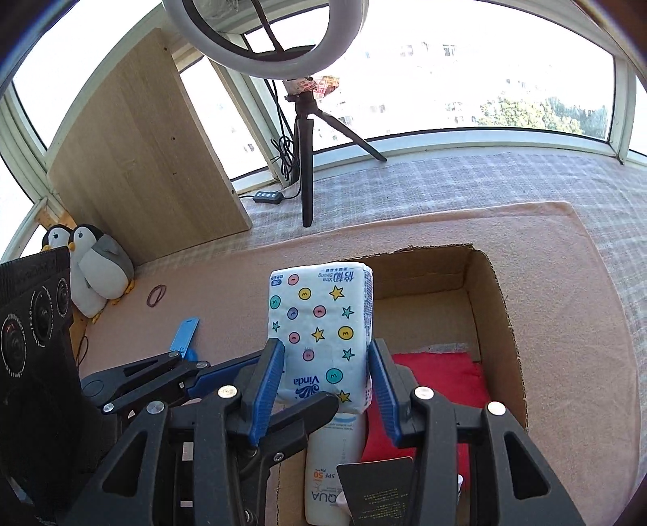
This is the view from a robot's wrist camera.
The distance from the camera to the open cardboard box @ column 504, row 321 is 15 cm.
Between the wooden board @ column 149, row 153 and the spot at pixel column 205, row 366, the one lying at greater depth is the wooden board @ column 149, row 153.
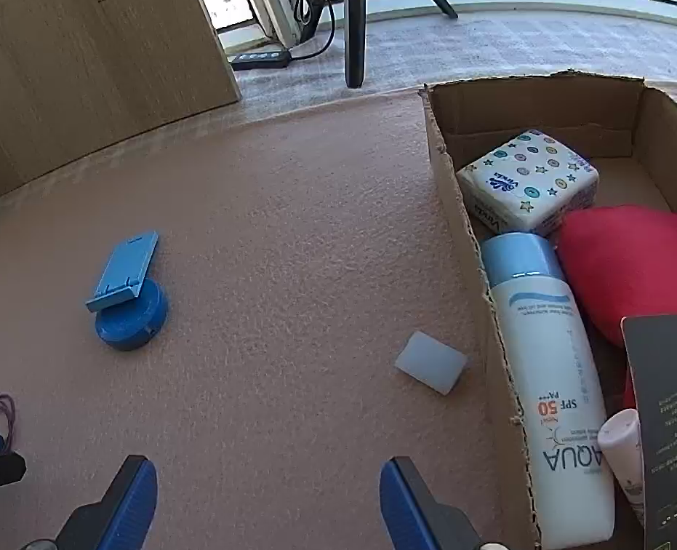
The distance from the camera to the spot at pixel column 358, row 535 is 17 cm.
Between the wooden panel @ column 25, row 17 and the small translucent white block @ column 432, row 361, the one lying at greater depth is the wooden panel.
